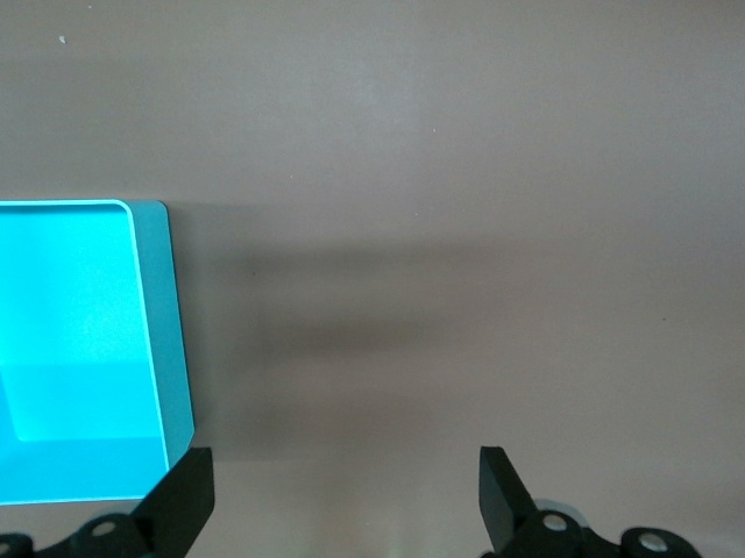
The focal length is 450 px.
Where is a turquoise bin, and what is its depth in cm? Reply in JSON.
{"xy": [97, 423], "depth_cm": 56.9}
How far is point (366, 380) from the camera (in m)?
0.568
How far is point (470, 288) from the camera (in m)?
0.540
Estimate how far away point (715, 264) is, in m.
0.545
